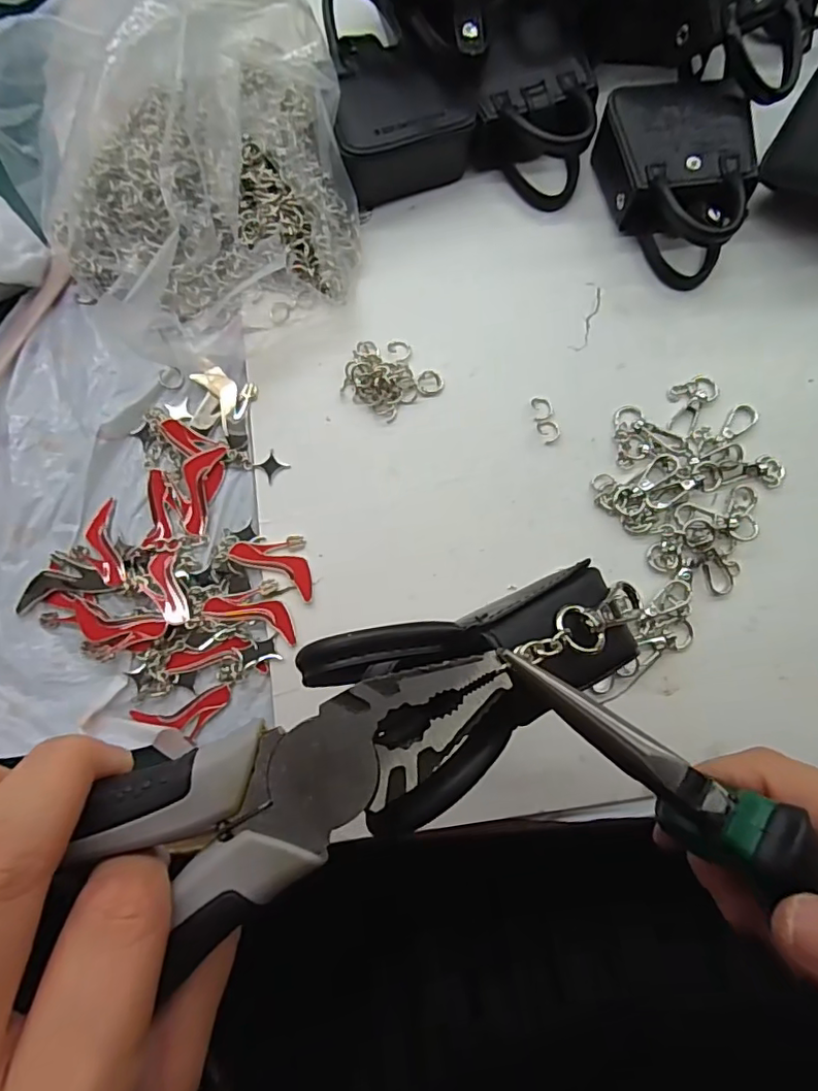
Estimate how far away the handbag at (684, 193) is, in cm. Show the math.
Edge pixels: (680, 79), (680, 291)
Real size ≈ 11.4 cm
Apparent size = 291 - 79 = 212 px
Focal length ≈ 570 px
Depth = focal length × real size / apparent size = 570 × 11.4 / 212 = 30.7 cm
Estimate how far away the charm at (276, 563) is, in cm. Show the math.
Edge pixels: (227, 550), (312, 597)
Real size ≈ 4.8 cm
Apparent size = √((312 - 227)² + (597 - 550)²) = 97 px
Depth = focal length × real size / apparent size = 570 × 4.8 / 97 = 28.2 cm
